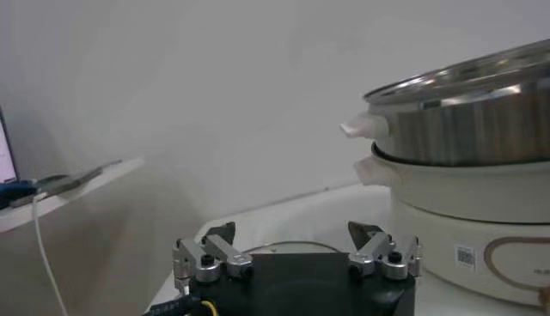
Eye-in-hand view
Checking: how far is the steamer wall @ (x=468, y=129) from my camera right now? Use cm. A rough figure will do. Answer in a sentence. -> The steamer wall @ (x=468, y=129) appears at a camera distance of 24 centimeters.
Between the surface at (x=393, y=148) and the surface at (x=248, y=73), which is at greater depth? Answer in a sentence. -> As for the surface at (x=393, y=148) and the surface at (x=248, y=73), the farther away is the surface at (x=248, y=73).
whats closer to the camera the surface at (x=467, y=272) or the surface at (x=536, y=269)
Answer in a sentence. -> Of the surface at (x=467, y=272) and the surface at (x=536, y=269), the camera is closer to the surface at (x=536, y=269).
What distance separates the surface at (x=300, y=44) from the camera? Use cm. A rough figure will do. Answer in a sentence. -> The depth at the surface at (x=300, y=44) is 63 centimeters.
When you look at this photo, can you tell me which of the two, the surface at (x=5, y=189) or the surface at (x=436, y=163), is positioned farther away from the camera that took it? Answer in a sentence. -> Of the surface at (x=5, y=189) and the surface at (x=436, y=163), the one with the larger depth is the surface at (x=5, y=189).
